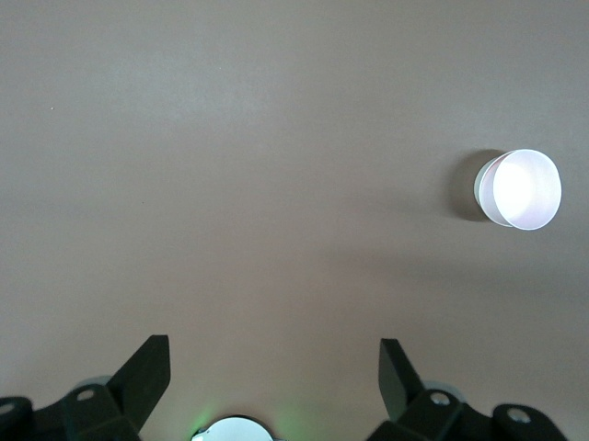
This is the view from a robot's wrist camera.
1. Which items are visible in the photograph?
A cup, a partly visible round object, and gripper fingers.
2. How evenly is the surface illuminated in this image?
The illumination is somewhat uneven, with a soft bright patch towards the upper left and darker areas elsewhere.
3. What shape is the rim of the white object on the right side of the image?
The rim is approximately circular.
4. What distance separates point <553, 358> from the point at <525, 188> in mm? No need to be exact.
325
